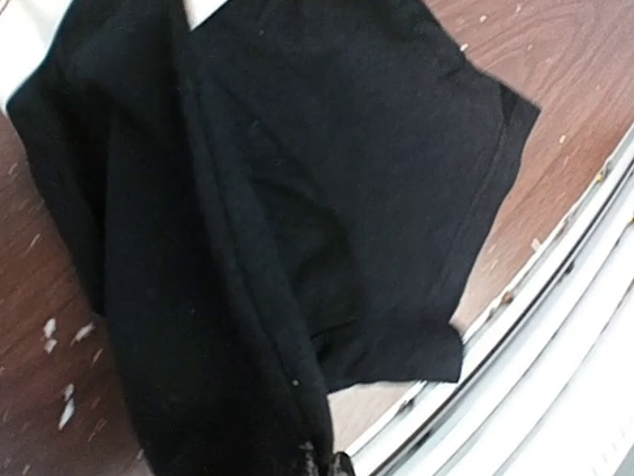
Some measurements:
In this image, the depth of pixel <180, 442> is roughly 5.9 inches.
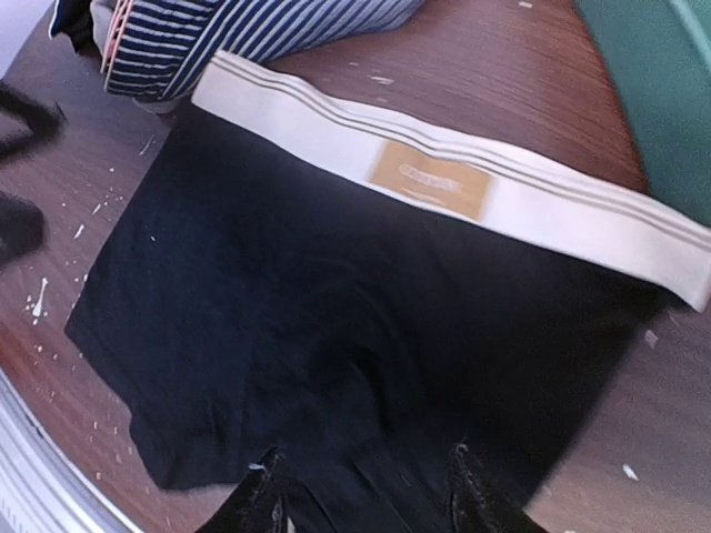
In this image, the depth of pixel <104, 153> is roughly 8.7 inches.
